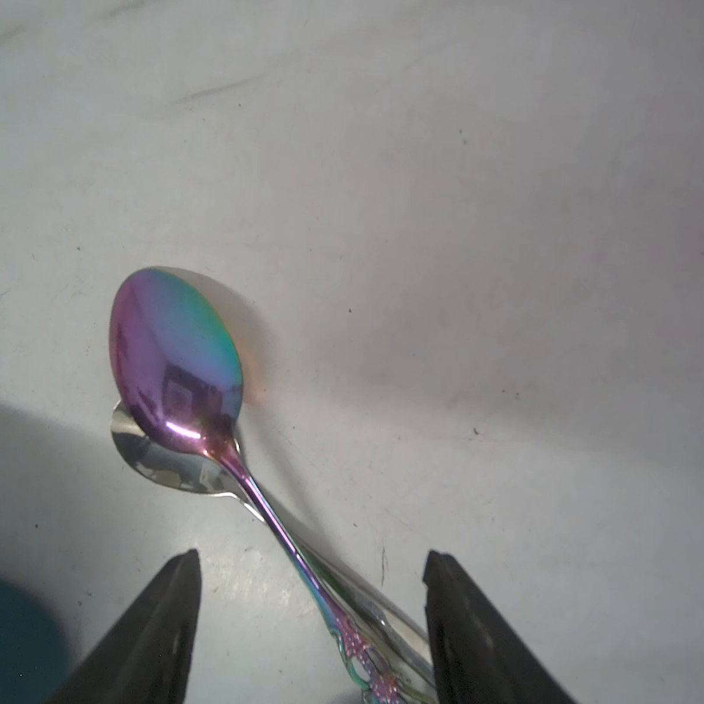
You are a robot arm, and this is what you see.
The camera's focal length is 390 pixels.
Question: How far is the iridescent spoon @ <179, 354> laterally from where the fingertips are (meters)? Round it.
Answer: left: 0.04

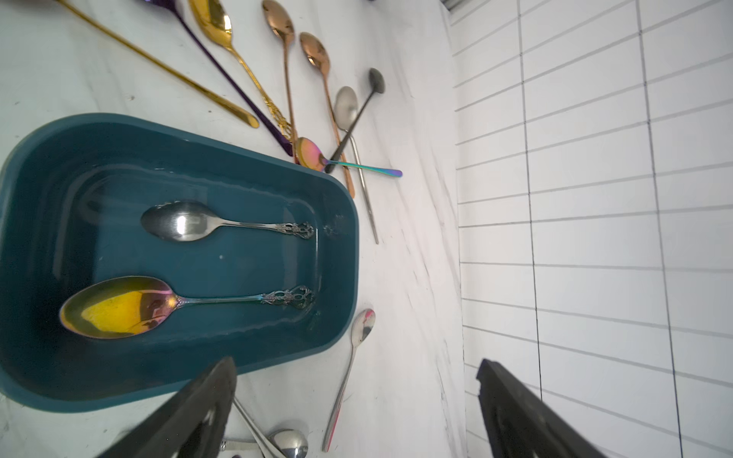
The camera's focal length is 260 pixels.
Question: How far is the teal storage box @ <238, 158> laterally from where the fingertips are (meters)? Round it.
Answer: left: 0.10

